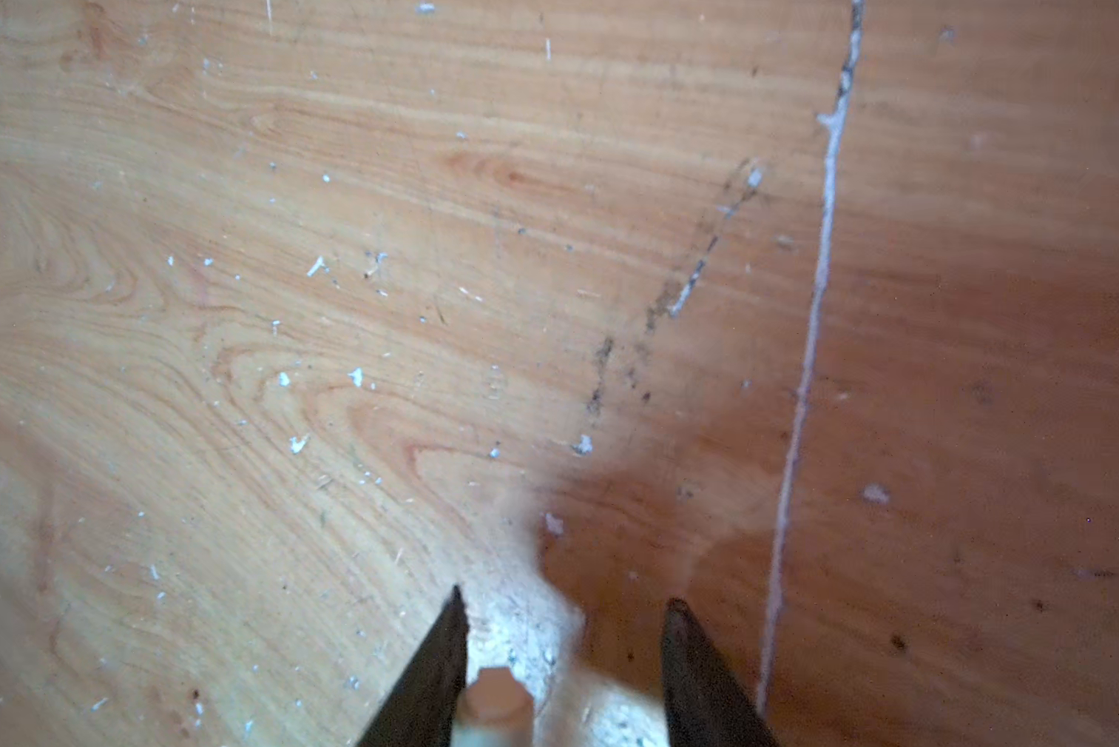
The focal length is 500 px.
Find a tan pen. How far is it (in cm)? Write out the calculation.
Location: (493, 728)
Edges: (452, 731), (532, 739)
Apparent size = √((532 - 452)² + (739 - 731)²) = 80 px
Physical size ≈ 1.2 cm
Depth = focal length × physical size / apparent size = 500 × 1.2 / 80 = 7.5 cm
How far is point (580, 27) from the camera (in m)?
0.11
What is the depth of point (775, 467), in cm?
9.4
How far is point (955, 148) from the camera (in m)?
0.09
